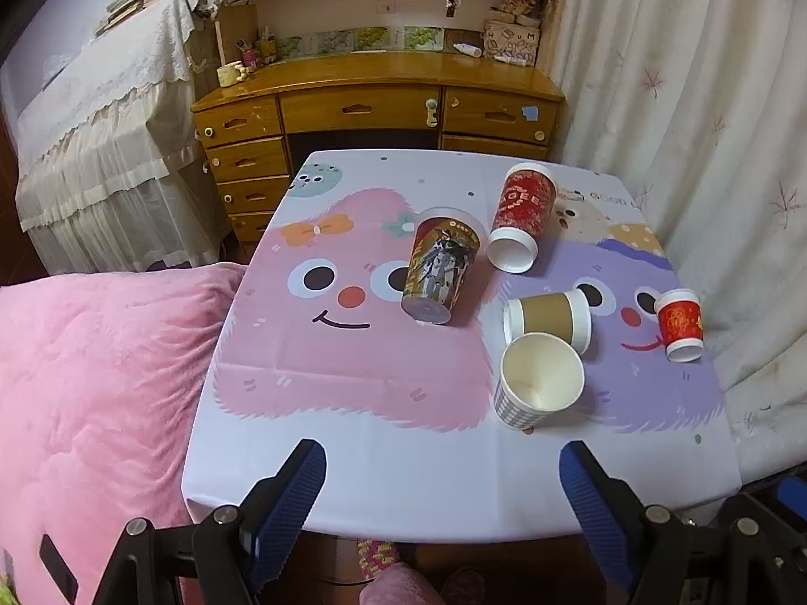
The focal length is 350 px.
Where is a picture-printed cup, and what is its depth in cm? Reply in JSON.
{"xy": [448, 235], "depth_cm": 37.7}
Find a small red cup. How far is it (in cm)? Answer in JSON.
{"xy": [679, 309], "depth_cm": 37.5}
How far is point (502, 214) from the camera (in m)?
0.434
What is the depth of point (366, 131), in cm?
93.2
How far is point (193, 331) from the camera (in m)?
0.521
